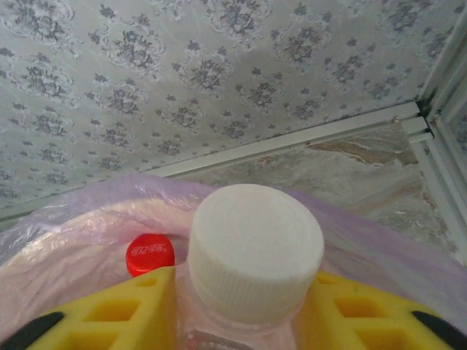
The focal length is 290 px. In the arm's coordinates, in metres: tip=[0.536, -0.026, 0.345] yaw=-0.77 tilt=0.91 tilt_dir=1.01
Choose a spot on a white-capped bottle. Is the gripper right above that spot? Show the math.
White-capped bottle: pixel (255, 240)
Spot straight below the gripper: (237, 283)
Offset right in the picture: about 0.012 m
Offset up in the picture: about 0.008 m
Picture right, in the arm's axes = (cos(yaw), sin(yaw)) = (cos(-0.77), sin(-0.77)) = (0.718, -0.696)
Picture up, in the arm's axes = (-sin(yaw), cos(yaw)) = (0.696, 0.718)
Move = offset right * picture right + offset up * picture up = 0.012 * (0.718, -0.696) + 0.008 * (0.696, 0.718) = (0.014, -0.003) m
Goal = tip + move = (0.536, -0.026) + (0.014, -0.003) = (0.550, -0.029) m
Distance to move = sqrt(0.014^2 + (-0.003)^2) = 0.014 m
Lined up (within 0.02 m)? 0.014 < 0.02, so yes
